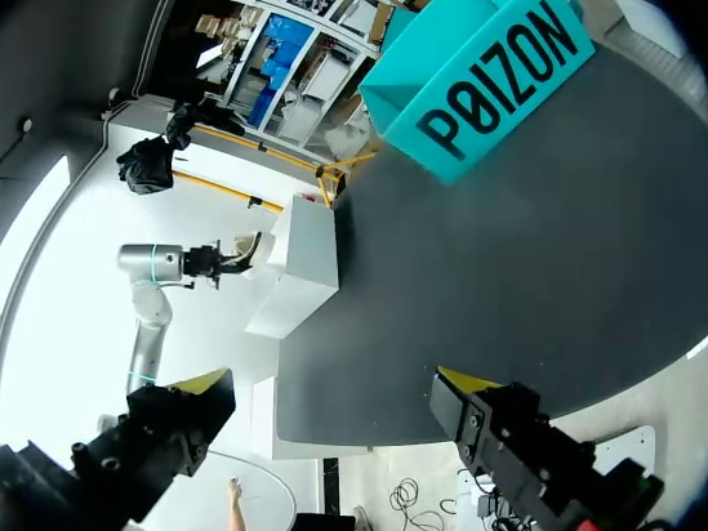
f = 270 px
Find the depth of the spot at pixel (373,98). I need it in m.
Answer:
0.490 metres.
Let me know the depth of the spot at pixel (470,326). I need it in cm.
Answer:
32.9 centimetres.
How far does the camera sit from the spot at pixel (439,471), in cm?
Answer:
94.3 centimetres.
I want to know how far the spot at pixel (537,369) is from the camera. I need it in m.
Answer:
0.231 metres.
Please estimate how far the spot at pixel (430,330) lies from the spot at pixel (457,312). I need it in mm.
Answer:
54 millimetres.
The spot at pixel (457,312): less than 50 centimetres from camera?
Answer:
Yep.
